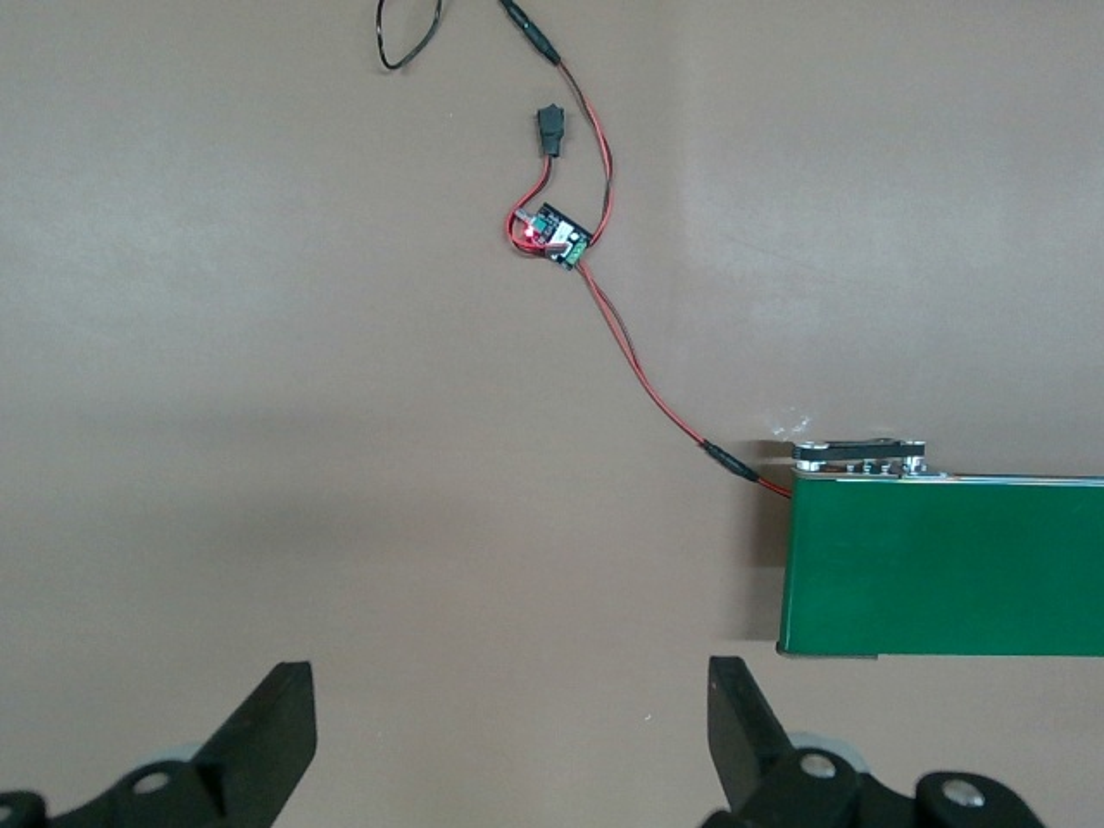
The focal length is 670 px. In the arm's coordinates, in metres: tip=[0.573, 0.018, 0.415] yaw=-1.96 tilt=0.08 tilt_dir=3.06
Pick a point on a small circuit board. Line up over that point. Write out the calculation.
Small circuit board: pixel (564, 240)
Where the gripper would land: (533, 413)
Error right in the image: about 0.030 m
Error up in the image: about 0.145 m
Image right, in the arm's axes = (cos(yaw), sin(yaw)) = (cos(-1.96), sin(-1.96)) = (-0.379, -0.925)
Image up, in the arm's axes = (-sin(yaw), cos(yaw)) = (0.925, -0.379)
Move = error right * image right + error up * image up = 0.030 * (-0.379, -0.925) + 0.145 * (0.925, -0.379) = (0.123, -0.083) m
Target = tip + move = (0.573, 0.018) + (0.123, -0.083) = (0.696, -0.065) m
Distance to move = sqrt(0.123^2 + (-0.083)^2) = 0.148 m
Lined up before moving (within 0.02 m)? 0.148 >= 0.02, so no
